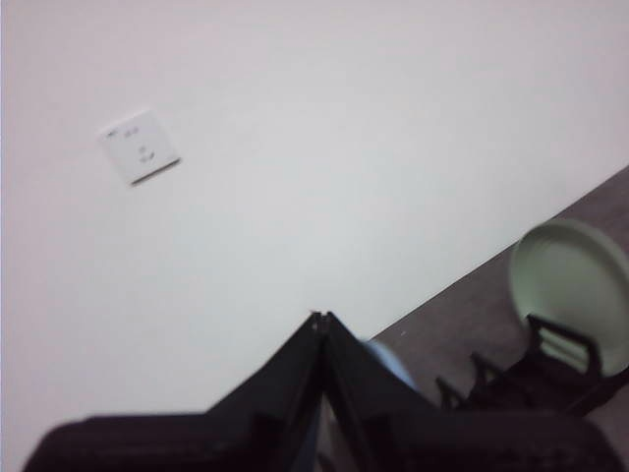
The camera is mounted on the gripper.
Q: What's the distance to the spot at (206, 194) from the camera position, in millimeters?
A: 750 millimeters.
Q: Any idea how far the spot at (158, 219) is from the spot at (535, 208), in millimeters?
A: 760 millimeters.
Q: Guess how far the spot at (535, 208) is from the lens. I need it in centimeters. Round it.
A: 96 centimeters.
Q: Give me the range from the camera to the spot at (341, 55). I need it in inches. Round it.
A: 31 inches.
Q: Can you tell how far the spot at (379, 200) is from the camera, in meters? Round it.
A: 0.85 meters.
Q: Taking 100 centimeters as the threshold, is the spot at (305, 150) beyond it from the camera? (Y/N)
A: N.
